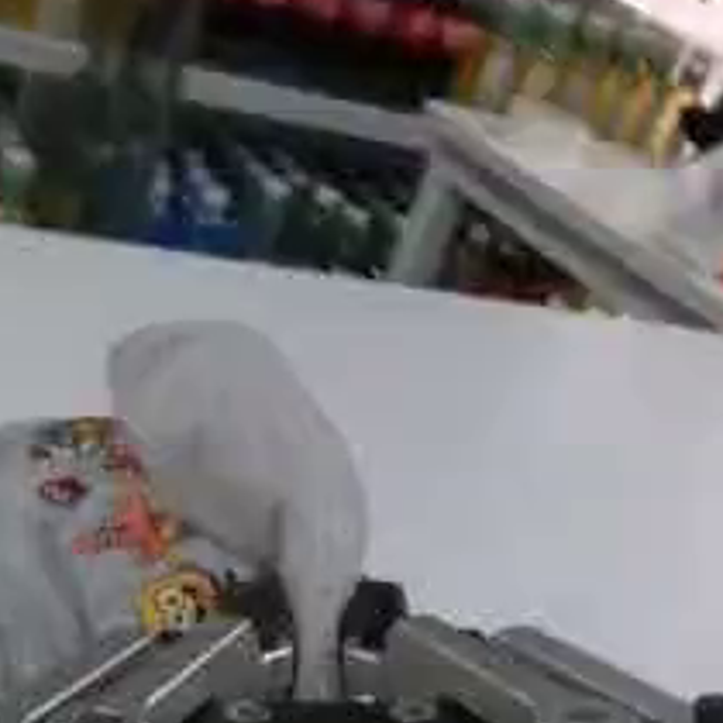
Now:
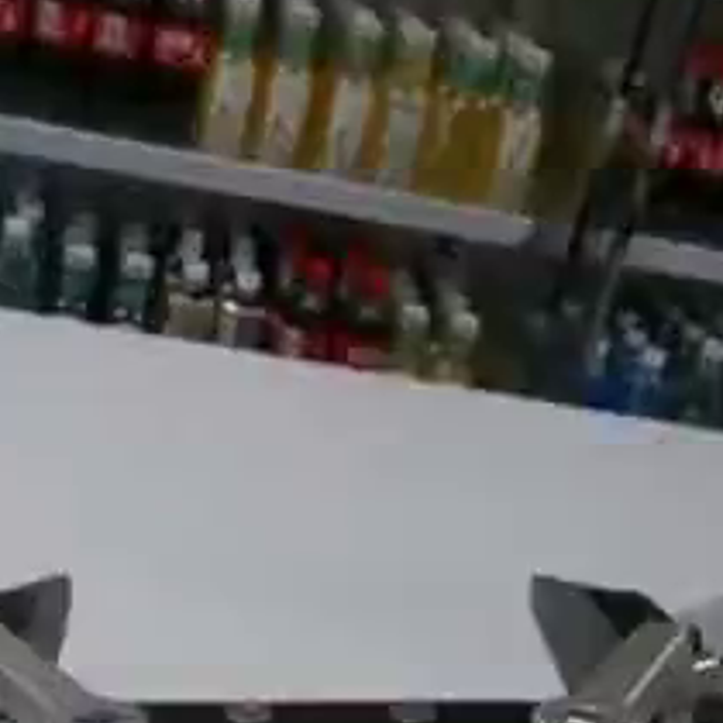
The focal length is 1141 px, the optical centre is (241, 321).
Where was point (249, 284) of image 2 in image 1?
out of view
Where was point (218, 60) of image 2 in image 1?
out of view
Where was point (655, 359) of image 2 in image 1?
[218, 197]
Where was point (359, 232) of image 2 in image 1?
out of view
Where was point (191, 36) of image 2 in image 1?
out of view
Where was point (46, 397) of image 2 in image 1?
out of view
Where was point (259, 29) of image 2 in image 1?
out of view
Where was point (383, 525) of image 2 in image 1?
out of view
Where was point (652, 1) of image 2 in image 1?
out of view
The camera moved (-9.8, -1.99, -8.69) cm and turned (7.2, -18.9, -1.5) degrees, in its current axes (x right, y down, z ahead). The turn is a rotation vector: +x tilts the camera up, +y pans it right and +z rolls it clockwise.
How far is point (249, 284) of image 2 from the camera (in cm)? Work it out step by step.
Match in image 1: out of view, so can't triangulate
Depth ~ 143.6 cm
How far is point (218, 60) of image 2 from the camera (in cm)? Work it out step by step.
Match in image 1: out of view, so can't triangulate
Depth ~ 135.2 cm
